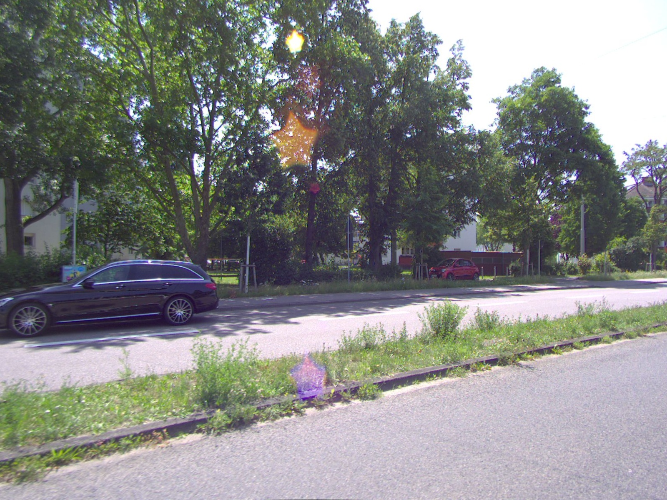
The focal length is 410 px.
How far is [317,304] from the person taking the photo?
12.8 m

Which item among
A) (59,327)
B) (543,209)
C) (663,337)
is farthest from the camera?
(543,209)

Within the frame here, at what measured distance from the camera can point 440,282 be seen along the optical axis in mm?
21889

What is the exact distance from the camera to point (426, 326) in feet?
24.0

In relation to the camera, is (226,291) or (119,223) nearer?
(226,291)

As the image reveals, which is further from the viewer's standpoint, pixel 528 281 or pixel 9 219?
pixel 9 219

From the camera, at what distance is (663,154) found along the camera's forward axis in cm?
4891

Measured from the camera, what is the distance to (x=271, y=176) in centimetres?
1683

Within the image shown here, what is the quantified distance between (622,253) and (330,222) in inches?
1481

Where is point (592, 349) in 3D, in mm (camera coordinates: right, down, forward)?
(3996, 1483, 6513)

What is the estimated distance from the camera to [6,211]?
88.5 feet

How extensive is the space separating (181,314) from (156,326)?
192 centimetres

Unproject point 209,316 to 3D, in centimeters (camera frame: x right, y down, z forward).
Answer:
(-313, 162, 1022)

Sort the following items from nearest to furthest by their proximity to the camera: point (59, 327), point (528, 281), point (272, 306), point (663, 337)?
1. point (663, 337)
2. point (59, 327)
3. point (272, 306)
4. point (528, 281)

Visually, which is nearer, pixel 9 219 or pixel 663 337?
pixel 663 337

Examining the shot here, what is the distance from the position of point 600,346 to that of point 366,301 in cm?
792

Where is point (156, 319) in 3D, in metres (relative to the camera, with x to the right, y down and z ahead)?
(-4.26, 1.61, 9.66)

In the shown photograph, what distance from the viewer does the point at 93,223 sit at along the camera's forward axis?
3082 centimetres

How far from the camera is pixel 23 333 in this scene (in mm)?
7834

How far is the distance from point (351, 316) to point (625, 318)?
5.84 metres

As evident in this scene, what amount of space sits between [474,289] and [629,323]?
11.0 m

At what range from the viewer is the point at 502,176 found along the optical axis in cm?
3157

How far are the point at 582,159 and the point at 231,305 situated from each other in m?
29.5
